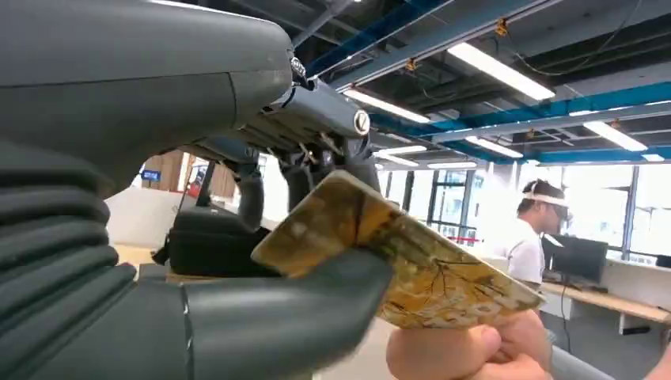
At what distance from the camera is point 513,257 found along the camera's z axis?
130.1 cm

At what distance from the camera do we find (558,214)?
136.8 centimetres
